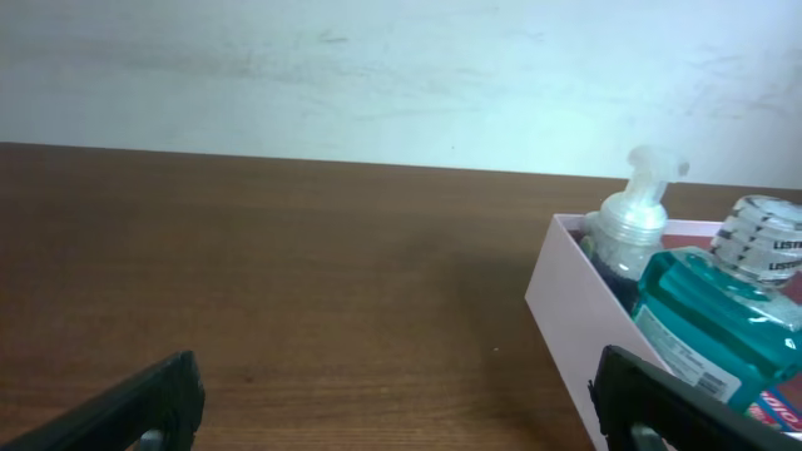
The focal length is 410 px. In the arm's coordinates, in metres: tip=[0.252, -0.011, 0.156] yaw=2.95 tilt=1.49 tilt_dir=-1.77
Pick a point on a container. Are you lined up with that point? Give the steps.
Container: at (560, 295)
Spot straight below the gripper: below the image
Error right in the image ≈ 0.138 m
Error up in the image ≈ 0.183 m
Image right, in the arm's axes = (cos(yaw), sin(yaw)) = (cos(2.95), sin(2.95)) = (-0.982, 0.190)
Image up, in the arm's axes = (-sin(yaw), cos(yaw)) = (-0.190, -0.982)
Move = error right × image right + error up × image up = 0.138 × (-0.982, 0.190) + 0.183 × (-0.190, -0.982) = (-0.170, -0.153) m
Target = tip + move = (0.252, -0.011) + (-0.170, -0.153) = (0.082, -0.164) m
Length of the move = √((-0.170)² + (-0.153)²) = 0.229 m
Lined up (within 0.02 m)? 0.229 ≥ 0.02, so no
